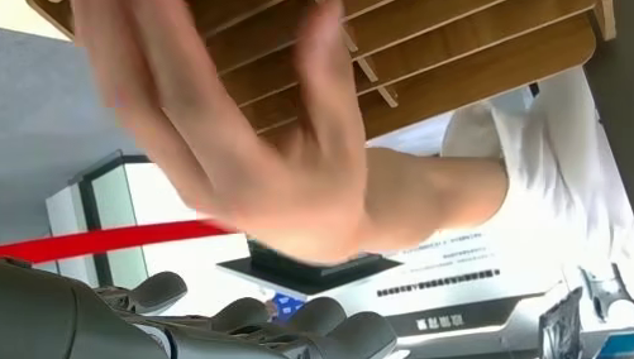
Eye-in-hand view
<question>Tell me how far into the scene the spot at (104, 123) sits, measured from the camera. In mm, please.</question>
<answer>2766 mm</answer>
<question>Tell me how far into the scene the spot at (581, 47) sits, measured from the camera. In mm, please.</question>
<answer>261 mm</answer>
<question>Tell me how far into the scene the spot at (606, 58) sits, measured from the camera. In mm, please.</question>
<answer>286 mm</answer>
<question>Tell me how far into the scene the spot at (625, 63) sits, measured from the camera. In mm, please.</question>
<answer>281 mm</answer>
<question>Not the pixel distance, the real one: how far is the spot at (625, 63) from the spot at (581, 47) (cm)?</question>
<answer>3.5 cm</answer>
